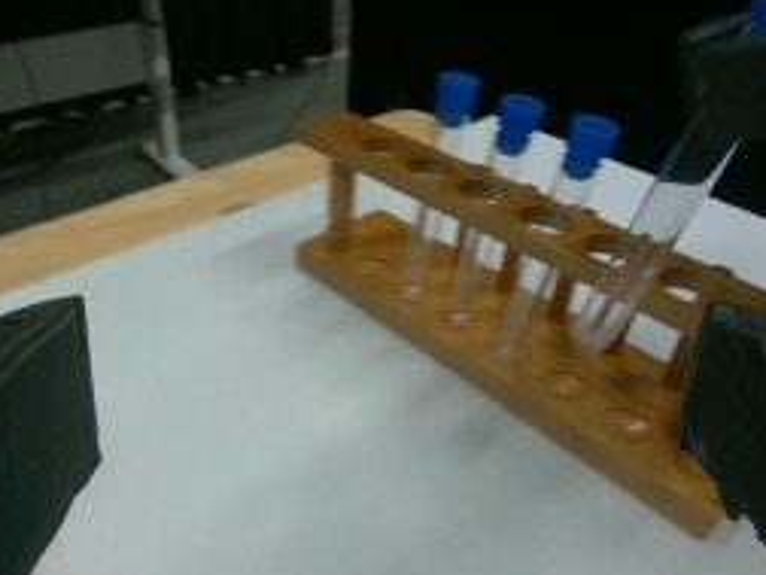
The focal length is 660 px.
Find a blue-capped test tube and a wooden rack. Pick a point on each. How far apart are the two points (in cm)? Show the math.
Blue-capped test tube: at (457, 83), depth: about 27.3 cm
Wooden rack: at (600, 403), depth: about 28.0 cm
Difference across the image: about 14.7 cm
Depth difference = 28.0 - 27.3 = 0.7 cm
Distance = sqrt(difference across the image^2 + depth difference^2) = sqrt(14.7^2 + 0.7^2) = 14.7 cm
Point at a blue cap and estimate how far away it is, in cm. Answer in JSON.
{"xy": [591, 129], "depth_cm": 24.0}
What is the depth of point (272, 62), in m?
2.434
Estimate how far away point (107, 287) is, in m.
0.363
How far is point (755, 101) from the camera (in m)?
0.155
